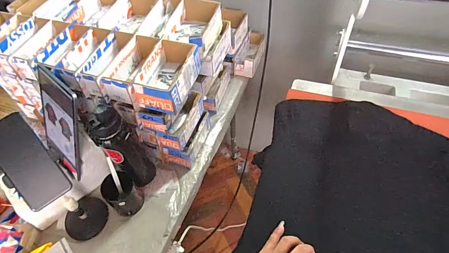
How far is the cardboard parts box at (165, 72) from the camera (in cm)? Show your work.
Opposite edges: (183, 42), (150, 110)
Real span ≈ 16.7 cm
Apparent span = sqrt((183 - 150)^2 + (110 - 42)^2) = 76 px
Focal length ≈ 290 px
Depth = focal length * real span / apparent span = 290 * 16.7 / 76 = 63.7 cm
